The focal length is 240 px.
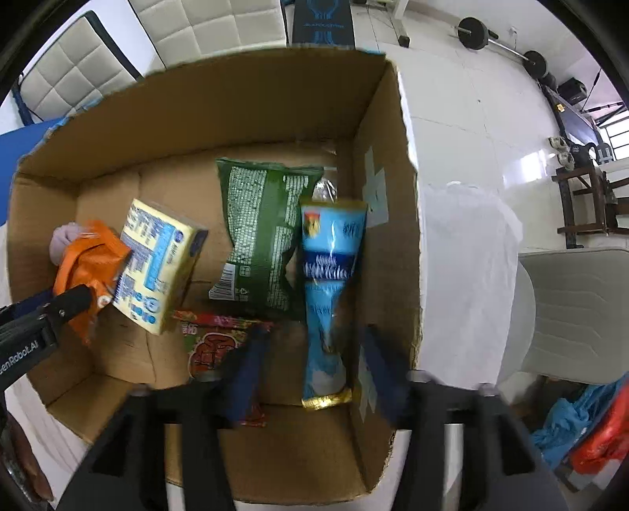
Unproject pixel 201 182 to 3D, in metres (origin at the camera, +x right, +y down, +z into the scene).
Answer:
(-0.096, -0.071, 0.182)

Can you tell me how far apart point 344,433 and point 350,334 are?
8.4 centimetres

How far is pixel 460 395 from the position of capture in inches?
2.45

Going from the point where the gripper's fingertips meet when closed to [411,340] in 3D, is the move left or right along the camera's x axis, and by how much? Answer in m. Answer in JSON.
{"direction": "right", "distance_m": 0.039}

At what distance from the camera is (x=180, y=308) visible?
0.186 m

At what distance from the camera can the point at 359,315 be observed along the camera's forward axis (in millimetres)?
170

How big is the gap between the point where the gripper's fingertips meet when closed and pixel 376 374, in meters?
0.045

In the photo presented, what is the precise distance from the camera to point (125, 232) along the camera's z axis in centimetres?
14.1

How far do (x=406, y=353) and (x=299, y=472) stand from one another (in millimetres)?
116

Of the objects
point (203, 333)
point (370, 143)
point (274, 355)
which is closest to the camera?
point (370, 143)

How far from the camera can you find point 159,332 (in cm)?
15.5

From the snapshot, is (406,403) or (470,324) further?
(470,324)

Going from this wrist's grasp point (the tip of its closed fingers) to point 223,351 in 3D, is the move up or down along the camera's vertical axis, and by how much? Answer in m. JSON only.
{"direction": "down", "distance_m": 0.027}

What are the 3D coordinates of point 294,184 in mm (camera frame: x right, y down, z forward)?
(-13, -54, 153)

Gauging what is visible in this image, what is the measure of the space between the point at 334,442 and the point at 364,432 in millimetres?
32

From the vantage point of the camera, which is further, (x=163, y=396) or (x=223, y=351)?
(x=223, y=351)

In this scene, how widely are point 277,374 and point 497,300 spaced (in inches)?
9.23

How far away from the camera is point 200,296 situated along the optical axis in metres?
0.188

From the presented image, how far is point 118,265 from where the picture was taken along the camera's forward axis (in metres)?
0.134

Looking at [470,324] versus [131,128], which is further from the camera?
[470,324]

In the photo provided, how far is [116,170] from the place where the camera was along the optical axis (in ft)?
0.563

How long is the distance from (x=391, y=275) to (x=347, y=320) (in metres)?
0.085

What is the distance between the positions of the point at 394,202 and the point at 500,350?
241 millimetres

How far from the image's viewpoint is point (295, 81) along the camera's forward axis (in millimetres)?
103

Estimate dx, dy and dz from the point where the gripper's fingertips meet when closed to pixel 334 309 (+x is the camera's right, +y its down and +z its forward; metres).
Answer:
(0.012, -0.007, 0.030)

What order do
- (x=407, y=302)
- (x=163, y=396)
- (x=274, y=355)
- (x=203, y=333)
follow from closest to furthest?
(x=163, y=396), (x=407, y=302), (x=203, y=333), (x=274, y=355)

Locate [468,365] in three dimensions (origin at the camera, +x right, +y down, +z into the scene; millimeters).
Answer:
(163, 106, 204)
